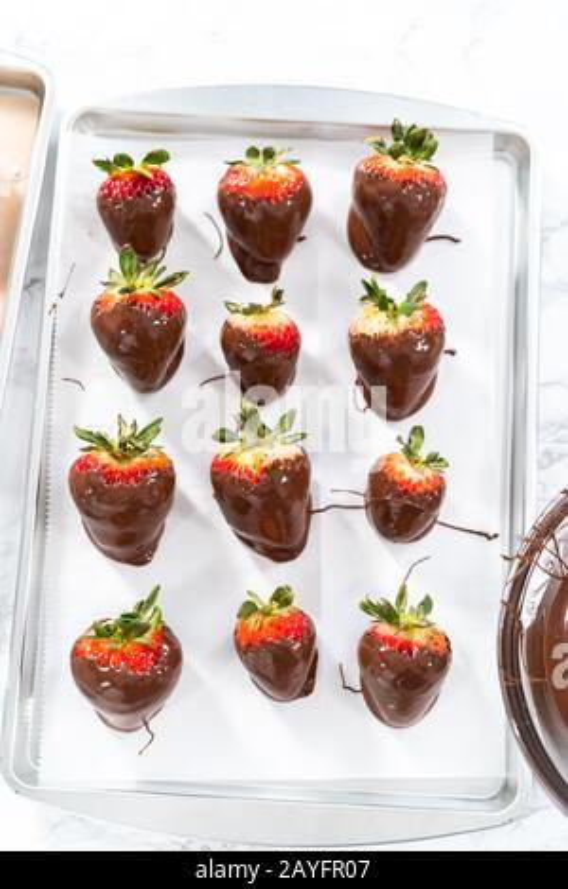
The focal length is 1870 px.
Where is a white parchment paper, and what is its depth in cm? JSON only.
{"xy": [336, 541], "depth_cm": 85.0}
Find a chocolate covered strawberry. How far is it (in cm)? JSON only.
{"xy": [264, 483], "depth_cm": 81.6}
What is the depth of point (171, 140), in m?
0.86
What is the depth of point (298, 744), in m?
0.84
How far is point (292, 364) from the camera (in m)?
0.85
